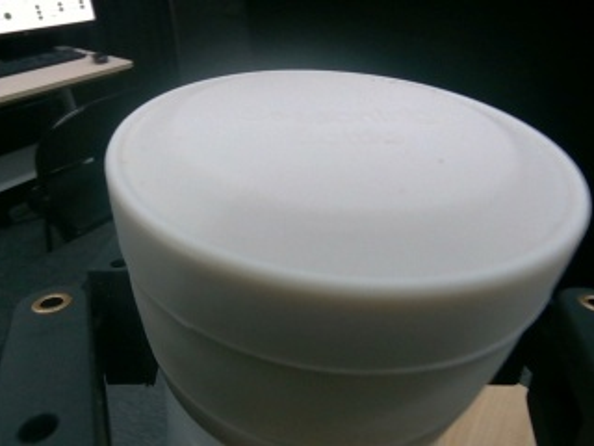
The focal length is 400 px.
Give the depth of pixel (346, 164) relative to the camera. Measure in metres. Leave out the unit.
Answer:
0.07
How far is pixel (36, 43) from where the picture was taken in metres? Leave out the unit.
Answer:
1.55
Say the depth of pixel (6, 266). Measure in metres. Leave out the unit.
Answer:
1.57
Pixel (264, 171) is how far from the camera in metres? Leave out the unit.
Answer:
0.07
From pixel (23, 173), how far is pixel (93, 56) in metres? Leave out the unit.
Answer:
0.58
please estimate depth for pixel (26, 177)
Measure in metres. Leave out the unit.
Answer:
1.63
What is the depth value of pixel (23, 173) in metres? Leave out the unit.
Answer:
1.62
